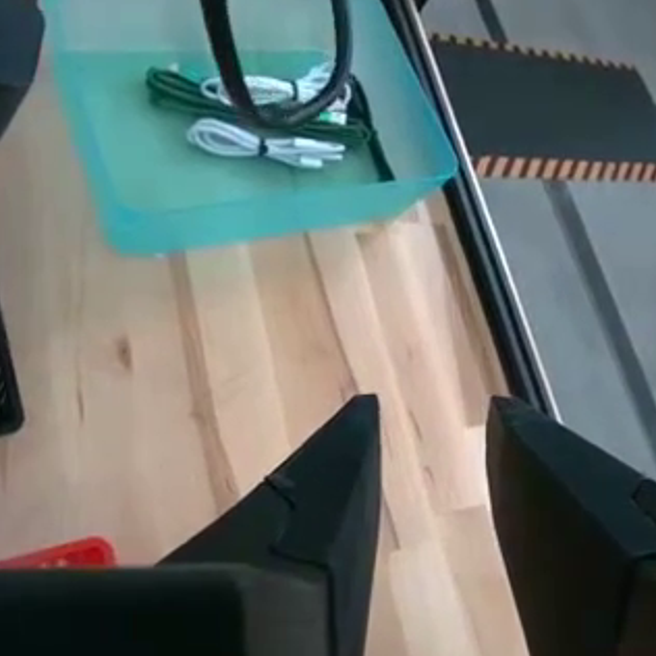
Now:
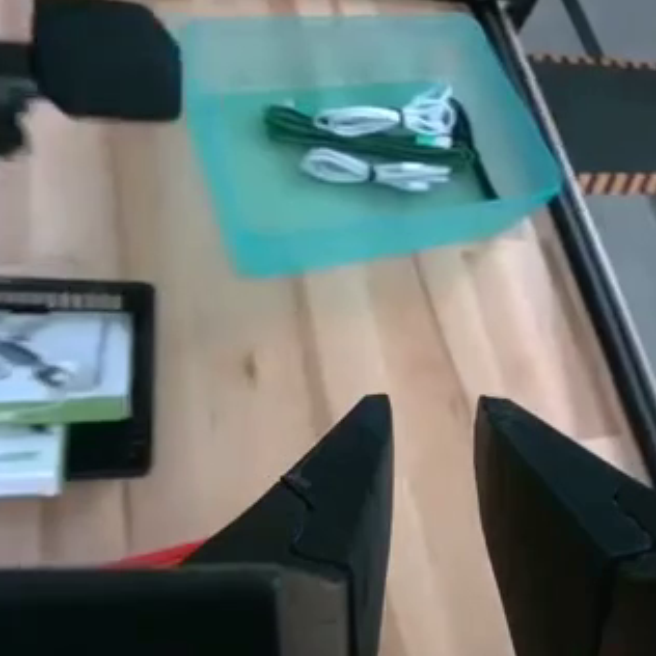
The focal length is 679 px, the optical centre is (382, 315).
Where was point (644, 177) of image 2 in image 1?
[541, 162]
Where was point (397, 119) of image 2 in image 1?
[291, 91]
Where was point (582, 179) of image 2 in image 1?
[481, 162]
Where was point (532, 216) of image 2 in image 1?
[427, 200]
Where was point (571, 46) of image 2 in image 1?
[476, 29]
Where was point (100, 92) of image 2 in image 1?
moved
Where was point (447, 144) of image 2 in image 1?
[342, 120]
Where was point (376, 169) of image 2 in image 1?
[267, 143]
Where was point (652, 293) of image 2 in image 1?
[546, 276]
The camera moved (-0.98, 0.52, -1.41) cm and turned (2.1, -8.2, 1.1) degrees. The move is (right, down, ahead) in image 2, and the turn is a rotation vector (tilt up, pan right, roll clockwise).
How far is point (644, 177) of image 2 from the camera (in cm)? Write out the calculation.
Same point in image 1: (541, 162)
Lens distortion: small
Corrected for the turn = (541, 162) rotated by (-2.1, 8.2, -1.1) degrees = (643, 178)
Shift in x = 643 - 644 = -1 px, too small to triangulate
Depth by eye ≈ 197.5 cm
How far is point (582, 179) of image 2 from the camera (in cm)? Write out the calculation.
Same point in image 1: (481, 162)
Lens distortion: small
Corrected for the turn = (481, 162) rotated by (-2.1, 8.2, -1.1) degrees = (579, 181)
Shift in x = 579 - 582 = -3 px, too small to triangulate
Depth by eye ≈ 188.5 cm
